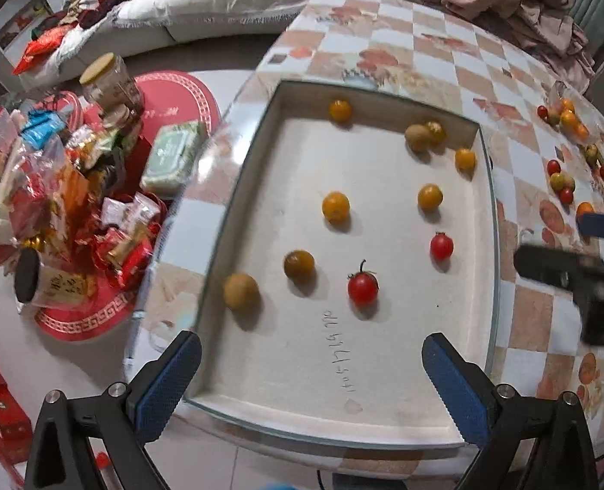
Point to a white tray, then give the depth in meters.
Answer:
[494, 264], 0.168 meters

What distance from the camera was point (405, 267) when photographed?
0.198 m

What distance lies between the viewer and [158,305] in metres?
0.205

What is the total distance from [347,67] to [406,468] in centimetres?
43.4

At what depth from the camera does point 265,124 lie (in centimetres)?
22.0

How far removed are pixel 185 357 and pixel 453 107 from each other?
0.357m

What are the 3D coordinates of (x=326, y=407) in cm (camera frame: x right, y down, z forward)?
(1.7, 12.0, 16.9)

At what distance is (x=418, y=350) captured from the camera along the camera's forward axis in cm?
17.8

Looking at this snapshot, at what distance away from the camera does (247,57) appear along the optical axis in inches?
42.15

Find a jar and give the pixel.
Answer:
(110, 84)

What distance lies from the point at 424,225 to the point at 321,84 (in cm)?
16.6

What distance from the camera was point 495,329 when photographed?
15.2 cm

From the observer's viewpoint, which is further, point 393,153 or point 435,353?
point 393,153

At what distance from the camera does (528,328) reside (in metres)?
0.180

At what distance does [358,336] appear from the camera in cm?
18.4

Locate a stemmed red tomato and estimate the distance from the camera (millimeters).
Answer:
(362,288), 177 millimeters

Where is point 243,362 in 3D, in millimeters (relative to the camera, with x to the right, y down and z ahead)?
(-45, 88, 182)

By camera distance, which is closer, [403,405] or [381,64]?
[403,405]

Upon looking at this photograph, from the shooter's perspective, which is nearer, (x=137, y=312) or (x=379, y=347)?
(x=379, y=347)

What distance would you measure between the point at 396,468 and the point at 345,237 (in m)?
0.204
